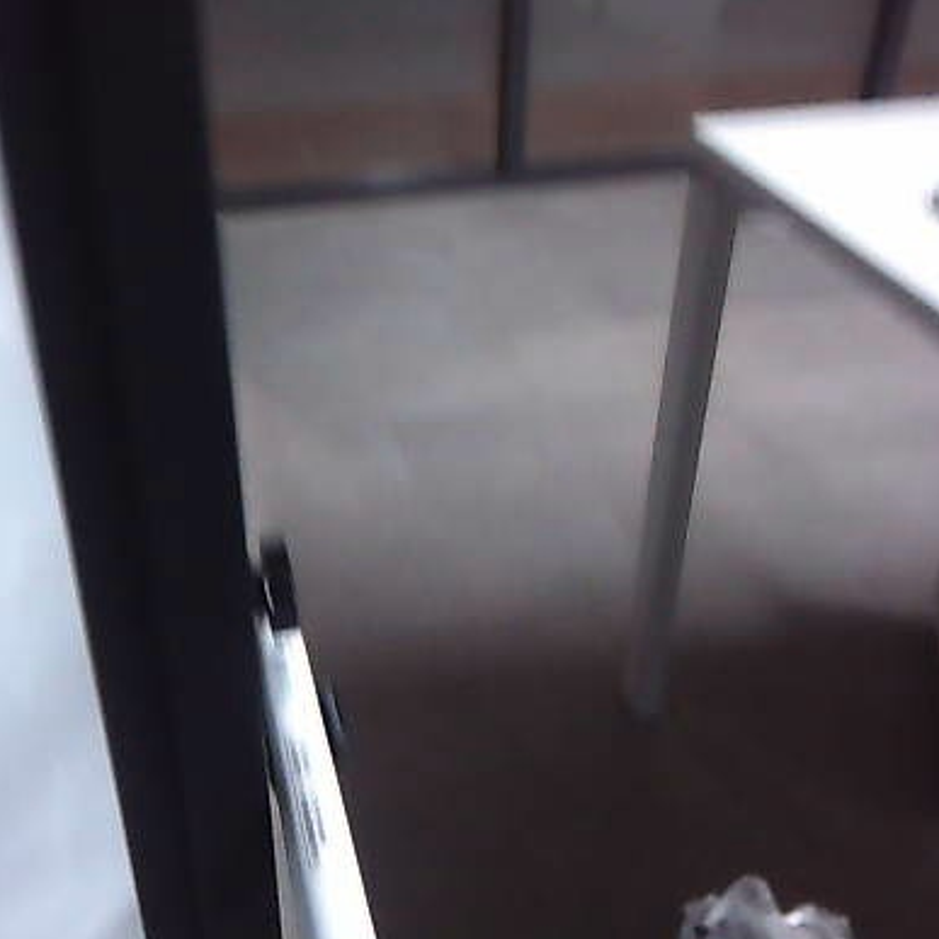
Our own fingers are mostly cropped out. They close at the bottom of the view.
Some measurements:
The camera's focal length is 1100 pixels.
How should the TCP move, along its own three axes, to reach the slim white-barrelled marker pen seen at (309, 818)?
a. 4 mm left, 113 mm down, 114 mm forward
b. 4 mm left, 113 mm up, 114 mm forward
a
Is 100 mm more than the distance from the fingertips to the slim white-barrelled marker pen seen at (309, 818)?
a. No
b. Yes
a
